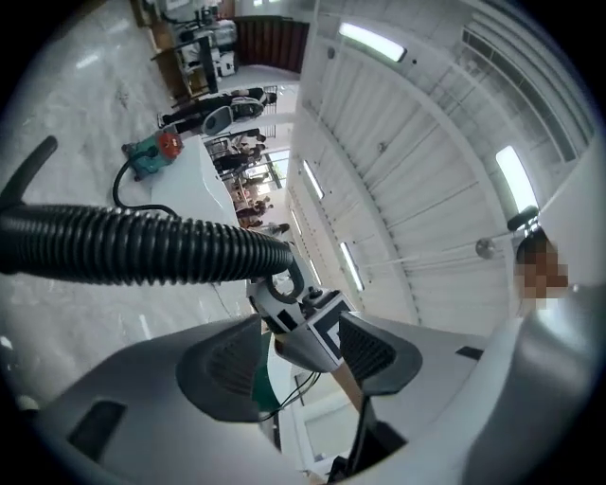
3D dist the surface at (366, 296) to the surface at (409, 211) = 2.65 m
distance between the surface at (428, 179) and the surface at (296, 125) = 3.64 m
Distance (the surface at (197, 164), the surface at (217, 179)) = 0.85 m
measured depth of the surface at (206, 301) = 1.49 m
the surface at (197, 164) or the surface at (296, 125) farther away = The surface at (296, 125)
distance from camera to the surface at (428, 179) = 1.33 m
